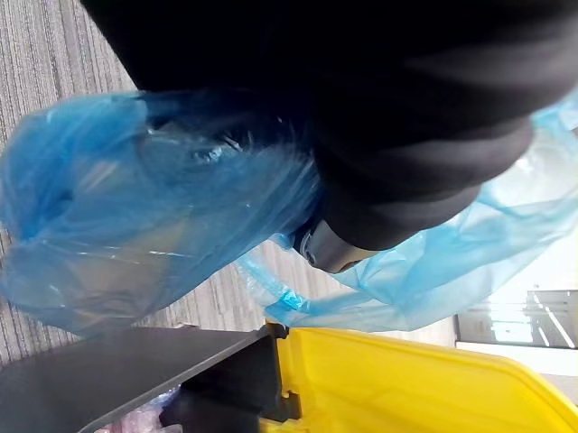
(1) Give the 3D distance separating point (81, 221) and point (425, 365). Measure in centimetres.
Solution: 33.1
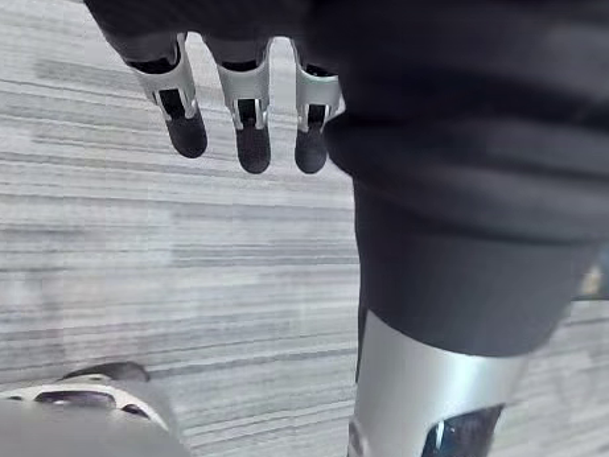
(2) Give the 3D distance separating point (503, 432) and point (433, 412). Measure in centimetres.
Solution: 83.6
